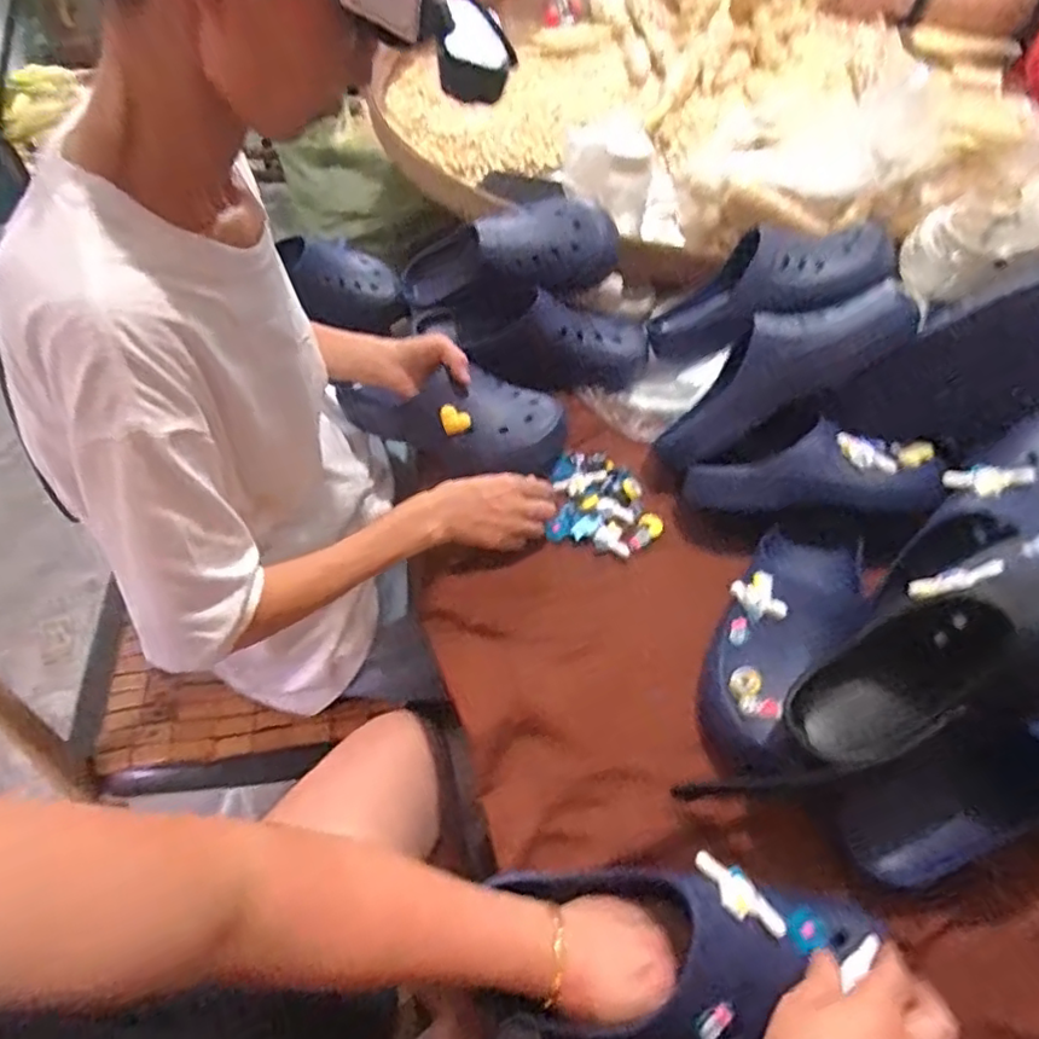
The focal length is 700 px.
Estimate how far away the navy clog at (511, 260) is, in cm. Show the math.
Edges: (406, 268), (619, 238)
Real span ≈ 26.9 cm
Apparent span = √((619 - 406)² + (268 - 238)²) = 215 px
Depth = focal length · real span / apparent span = 700 · 26.9 / 215 = 87.6 cm
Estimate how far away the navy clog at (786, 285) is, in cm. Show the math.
Edges: (645, 328), (886, 232)
Real span ≈ 30.3 cm
Apparent span = √((886 - 645)² + (328 - 232)²) = 259 px
Depth = focal length · real span / apparent span = 700 · 30.3 / 259 = 81.9 cm
